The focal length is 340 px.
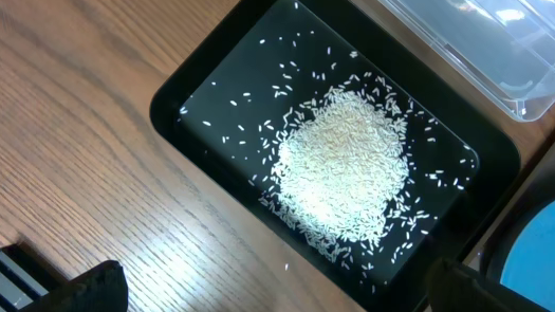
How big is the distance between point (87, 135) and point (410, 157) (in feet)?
0.96

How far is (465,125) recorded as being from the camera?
31.2cm

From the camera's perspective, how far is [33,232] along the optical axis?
0.30m

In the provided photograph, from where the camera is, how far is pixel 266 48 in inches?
12.48

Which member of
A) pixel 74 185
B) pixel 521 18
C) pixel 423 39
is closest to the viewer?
pixel 521 18

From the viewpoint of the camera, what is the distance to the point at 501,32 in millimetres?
272

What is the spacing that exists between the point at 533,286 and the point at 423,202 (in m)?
0.13

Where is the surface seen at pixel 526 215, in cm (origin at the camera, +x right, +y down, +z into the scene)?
(23.1, 5.5, 31.6)

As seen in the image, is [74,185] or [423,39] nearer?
[74,185]

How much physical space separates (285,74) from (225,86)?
0.06 meters

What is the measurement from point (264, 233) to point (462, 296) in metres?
0.24

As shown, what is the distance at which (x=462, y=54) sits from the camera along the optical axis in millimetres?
324

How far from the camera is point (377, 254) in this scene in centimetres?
30.9

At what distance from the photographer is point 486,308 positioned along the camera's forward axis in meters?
0.07

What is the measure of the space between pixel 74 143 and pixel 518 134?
413 millimetres

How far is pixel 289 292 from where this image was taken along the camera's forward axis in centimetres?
30.6

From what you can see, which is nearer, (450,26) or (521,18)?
(521,18)

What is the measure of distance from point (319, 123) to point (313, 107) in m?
0.02

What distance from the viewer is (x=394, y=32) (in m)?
0.33

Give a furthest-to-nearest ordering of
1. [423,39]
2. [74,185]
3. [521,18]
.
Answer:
[423,39] > [74,185] > [521,18]

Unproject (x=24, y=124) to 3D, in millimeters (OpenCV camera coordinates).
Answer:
(-226, -28, 303)

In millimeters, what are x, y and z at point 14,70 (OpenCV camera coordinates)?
(-238, -77, 306)
